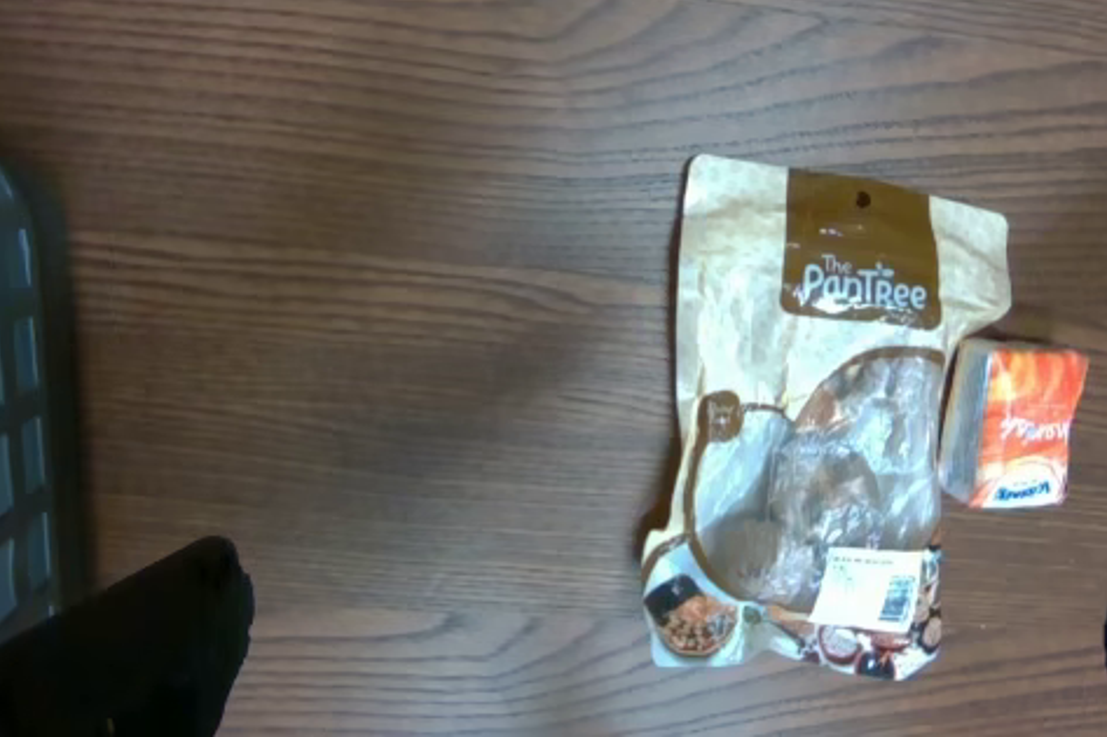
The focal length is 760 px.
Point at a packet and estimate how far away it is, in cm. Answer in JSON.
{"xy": [843, 270], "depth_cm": 32.0}
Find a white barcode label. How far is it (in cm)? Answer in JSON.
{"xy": [869, 588], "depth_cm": 33.6}
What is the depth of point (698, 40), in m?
0.33
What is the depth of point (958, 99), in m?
0.34
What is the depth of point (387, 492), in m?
0.34
